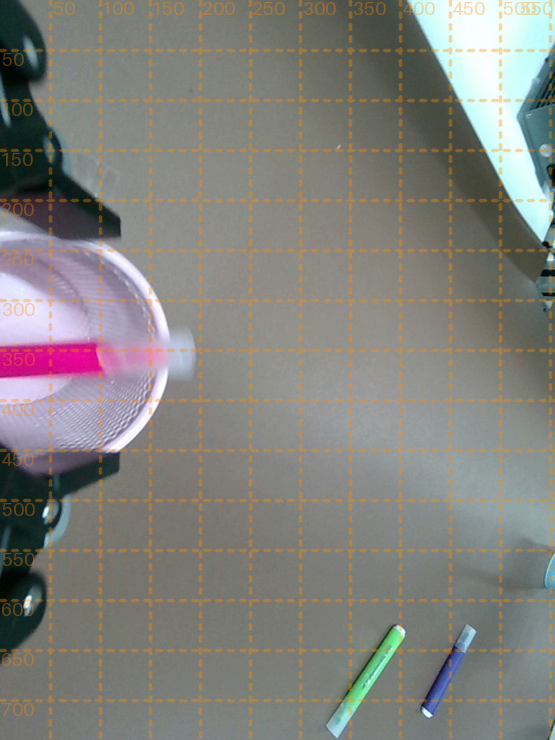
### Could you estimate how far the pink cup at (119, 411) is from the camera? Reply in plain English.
That's 7.7 in.

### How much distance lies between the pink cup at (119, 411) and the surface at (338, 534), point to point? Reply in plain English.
Roughly 11.7 in.

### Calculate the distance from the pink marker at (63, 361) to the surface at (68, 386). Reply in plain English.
Straight line: 2.3 in.

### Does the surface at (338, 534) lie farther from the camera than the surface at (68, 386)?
Yes

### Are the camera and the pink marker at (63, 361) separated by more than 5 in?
Yes

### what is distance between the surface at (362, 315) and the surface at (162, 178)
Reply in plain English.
It comes to 8.0 in.

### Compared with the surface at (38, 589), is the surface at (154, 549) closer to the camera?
No

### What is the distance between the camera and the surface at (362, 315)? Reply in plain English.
Roughly 15.4 in from the viewpoint.

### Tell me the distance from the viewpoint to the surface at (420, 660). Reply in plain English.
The depth is 22.5 in.

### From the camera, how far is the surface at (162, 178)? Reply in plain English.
The surface at (162, 178) sits about 10.4 in away.

